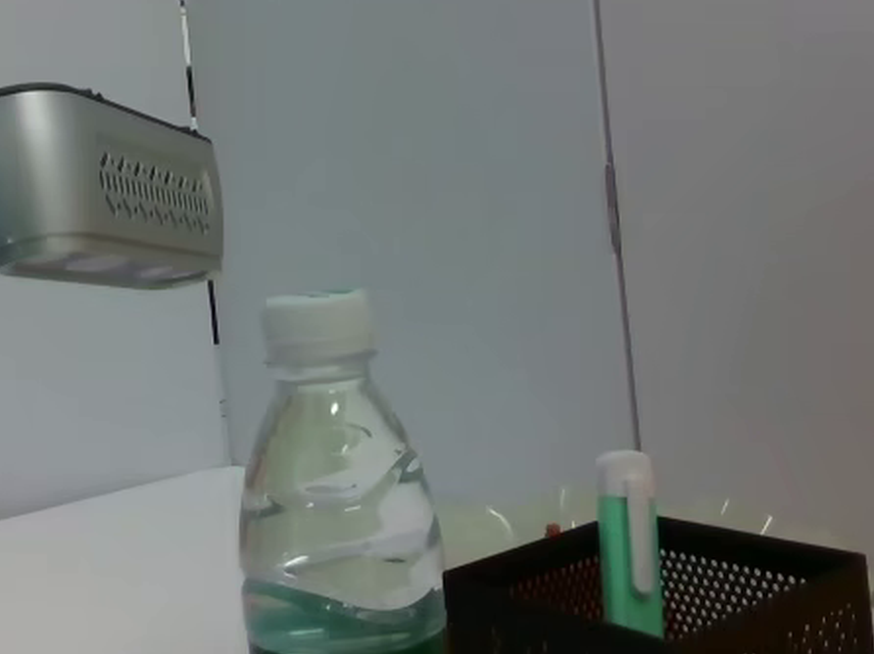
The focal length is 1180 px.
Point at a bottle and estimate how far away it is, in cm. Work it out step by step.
Location: (326, 535)
Opposite edges: (242, 501), (428, 490)
Size in the image = √((428 - 242)² + (501 - 490)²) = 186 px
Actual size ≈ 5.4 cm
Depth = focal length · actual size / size in the image = 1180 · 5.4 / 186 = 34.3 cm
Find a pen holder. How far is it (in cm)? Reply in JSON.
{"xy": [669, 615], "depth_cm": 32.6}
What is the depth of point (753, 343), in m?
0.583
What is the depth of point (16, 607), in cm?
66.0
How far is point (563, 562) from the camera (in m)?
0.320
